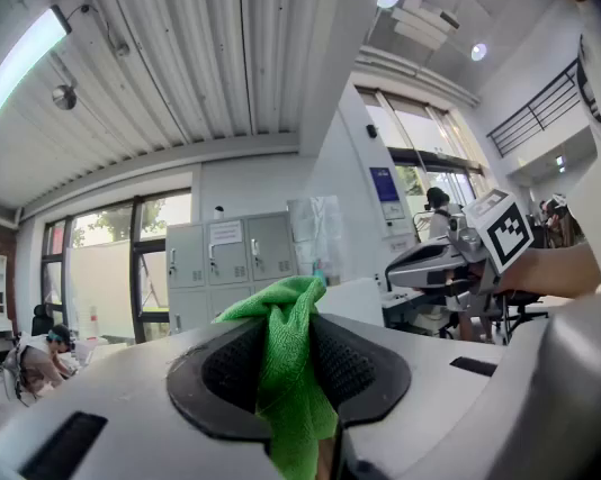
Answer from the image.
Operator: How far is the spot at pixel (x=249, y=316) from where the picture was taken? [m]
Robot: 0.1 m
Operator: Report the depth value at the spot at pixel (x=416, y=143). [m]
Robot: 2.8 m
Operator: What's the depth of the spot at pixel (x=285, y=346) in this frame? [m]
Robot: 0.1 m
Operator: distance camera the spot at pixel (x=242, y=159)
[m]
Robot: 1.8 m
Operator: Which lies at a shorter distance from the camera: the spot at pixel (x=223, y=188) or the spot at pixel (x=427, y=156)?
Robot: the spot at pixel (x=223, y=188)
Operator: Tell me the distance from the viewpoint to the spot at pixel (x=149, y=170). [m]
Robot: 1.5 m
